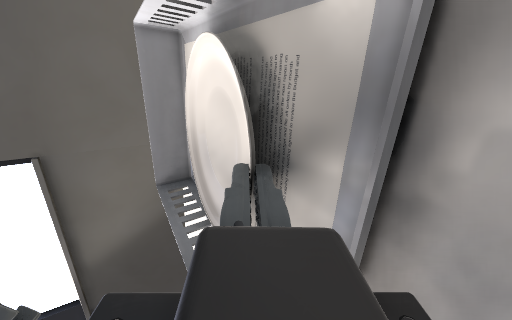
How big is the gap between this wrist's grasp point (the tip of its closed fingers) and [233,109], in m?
0.064

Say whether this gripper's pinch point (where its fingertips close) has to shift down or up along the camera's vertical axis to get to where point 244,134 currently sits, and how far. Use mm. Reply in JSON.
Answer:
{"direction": "up", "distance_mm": 31}

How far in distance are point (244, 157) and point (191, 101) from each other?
14.8 centimetres

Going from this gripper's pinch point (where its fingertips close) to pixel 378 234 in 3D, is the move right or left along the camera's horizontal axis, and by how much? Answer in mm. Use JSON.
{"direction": "right", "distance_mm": 64}

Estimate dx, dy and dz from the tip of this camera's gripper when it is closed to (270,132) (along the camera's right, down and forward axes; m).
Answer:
(0.014, -0.031, 0.001)

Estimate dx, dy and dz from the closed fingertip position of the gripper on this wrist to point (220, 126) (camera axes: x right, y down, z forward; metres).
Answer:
(-0.033, -0.045, 0.065)

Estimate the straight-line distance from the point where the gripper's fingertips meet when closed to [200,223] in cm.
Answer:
17.0

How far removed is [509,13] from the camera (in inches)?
2.53

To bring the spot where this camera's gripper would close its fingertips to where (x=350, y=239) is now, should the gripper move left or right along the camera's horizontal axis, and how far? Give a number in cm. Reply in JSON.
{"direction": "right", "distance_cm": 5.4}

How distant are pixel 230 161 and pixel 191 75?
12.2 cm

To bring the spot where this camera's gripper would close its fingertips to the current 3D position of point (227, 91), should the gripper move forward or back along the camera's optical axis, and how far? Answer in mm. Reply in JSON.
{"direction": "forward", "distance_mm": 34}

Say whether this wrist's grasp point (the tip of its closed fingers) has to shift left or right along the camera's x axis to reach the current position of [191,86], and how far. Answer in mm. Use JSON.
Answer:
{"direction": "left", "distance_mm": 76}

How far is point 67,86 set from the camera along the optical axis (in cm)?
80.6

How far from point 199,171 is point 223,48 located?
0.181m

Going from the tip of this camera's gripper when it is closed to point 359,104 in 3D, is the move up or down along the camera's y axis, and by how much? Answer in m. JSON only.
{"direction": "up", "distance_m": 0.036}

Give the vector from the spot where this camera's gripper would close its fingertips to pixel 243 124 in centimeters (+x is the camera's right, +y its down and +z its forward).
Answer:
(-0.6, -3.8, 0.8)

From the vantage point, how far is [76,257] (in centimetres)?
100.7

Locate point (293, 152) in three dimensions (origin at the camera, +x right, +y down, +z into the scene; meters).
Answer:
(0.025, -0.005, 0.150)

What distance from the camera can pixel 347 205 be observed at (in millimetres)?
119

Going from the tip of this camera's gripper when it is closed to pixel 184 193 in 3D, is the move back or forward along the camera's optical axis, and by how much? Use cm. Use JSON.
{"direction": "forward", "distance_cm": 20.4}
